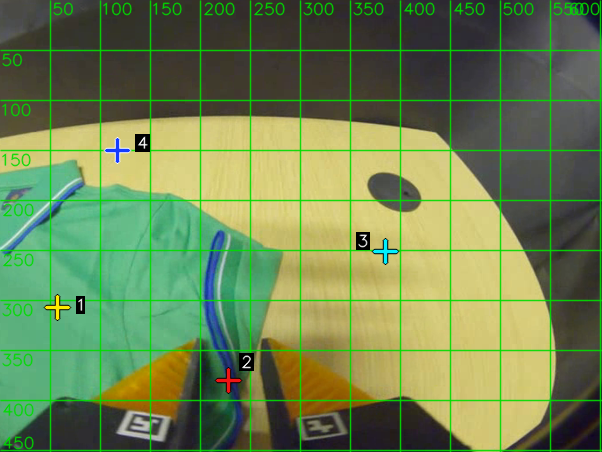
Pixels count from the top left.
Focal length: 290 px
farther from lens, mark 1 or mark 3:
Mark 3.
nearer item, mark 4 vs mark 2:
Mark 2.
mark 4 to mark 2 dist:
27.1 cm.
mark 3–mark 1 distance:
23.1 cm.
